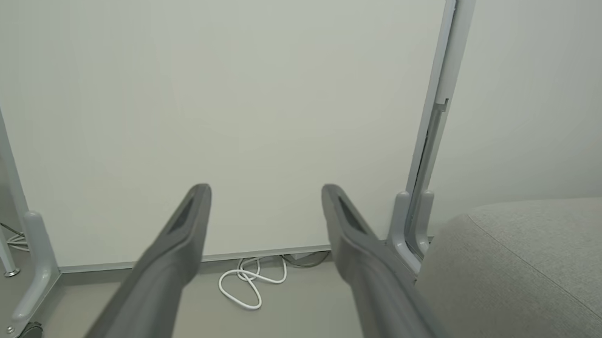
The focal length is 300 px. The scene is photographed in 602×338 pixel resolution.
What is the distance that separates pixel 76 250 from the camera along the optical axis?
2.304 ft

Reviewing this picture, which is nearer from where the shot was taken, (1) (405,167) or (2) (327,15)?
(2) (327,15)

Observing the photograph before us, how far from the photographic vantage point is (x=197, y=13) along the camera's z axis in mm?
579

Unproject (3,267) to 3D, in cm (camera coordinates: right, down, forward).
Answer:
(-88.1, 29.5, 78.0)

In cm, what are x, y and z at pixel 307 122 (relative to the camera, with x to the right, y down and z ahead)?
(1.4, -11.4, 72.6)

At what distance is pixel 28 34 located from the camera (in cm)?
51.5

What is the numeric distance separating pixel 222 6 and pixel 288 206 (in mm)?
496

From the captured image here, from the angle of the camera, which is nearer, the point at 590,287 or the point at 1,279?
the point at 590,287

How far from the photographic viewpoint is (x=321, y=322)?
72.8cm

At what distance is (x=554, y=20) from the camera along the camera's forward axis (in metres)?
0.777

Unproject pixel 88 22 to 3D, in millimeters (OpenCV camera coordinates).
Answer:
(-409, -286, 535)

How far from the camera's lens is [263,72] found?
656mm

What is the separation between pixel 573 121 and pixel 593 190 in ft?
1.134

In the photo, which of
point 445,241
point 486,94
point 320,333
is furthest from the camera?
point 486,94

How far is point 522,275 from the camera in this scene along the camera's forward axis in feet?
1.456

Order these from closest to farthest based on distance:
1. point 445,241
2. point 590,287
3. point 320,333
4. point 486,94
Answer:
point 590,287
point 445,241
point 320,333
point 486,94

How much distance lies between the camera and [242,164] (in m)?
0.727

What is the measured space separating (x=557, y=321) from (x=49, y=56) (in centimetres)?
93.3

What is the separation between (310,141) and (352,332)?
0.471 metres

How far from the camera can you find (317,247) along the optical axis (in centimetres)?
88.5

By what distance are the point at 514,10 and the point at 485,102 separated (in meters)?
0.225

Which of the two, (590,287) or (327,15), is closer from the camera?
(590,287)

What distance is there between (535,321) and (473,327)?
4.47 inches
